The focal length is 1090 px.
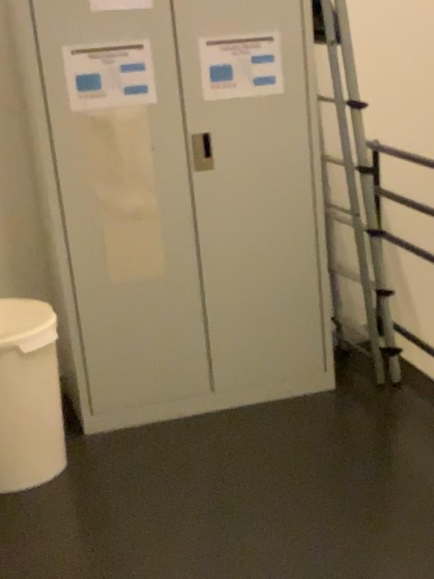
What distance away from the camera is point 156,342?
4.07m

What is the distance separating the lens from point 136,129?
3.85 m

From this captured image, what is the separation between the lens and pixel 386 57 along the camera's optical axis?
456 cm

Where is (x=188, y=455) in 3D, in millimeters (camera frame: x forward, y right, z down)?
(3806, -103, 579)

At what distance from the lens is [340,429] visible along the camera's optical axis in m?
3.89

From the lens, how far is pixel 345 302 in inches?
167

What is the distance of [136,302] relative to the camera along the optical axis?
4008mm

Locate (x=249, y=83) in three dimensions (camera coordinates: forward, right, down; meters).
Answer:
(3.93, 0.12, -0.73)

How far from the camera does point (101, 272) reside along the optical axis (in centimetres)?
393

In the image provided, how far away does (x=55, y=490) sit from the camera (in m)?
3.65

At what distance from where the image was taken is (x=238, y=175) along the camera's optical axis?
400 cm
